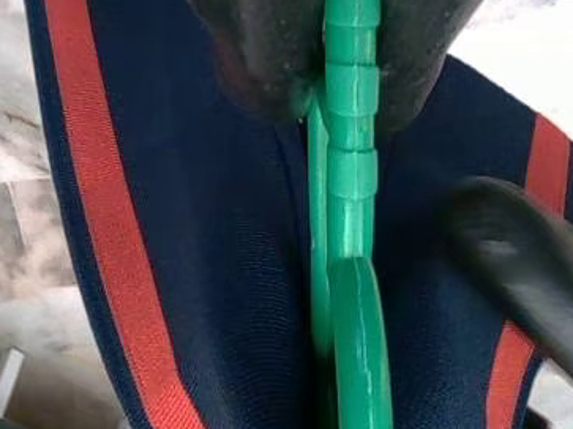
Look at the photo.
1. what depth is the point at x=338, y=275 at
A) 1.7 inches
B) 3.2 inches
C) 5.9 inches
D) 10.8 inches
B
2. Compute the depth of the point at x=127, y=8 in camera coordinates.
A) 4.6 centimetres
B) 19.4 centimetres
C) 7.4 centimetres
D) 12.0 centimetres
D
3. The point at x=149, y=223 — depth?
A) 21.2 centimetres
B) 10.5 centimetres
B
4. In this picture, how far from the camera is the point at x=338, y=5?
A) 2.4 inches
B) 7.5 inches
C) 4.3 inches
A
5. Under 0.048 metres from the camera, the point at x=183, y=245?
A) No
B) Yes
A
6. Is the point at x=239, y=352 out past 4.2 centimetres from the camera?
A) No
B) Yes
B
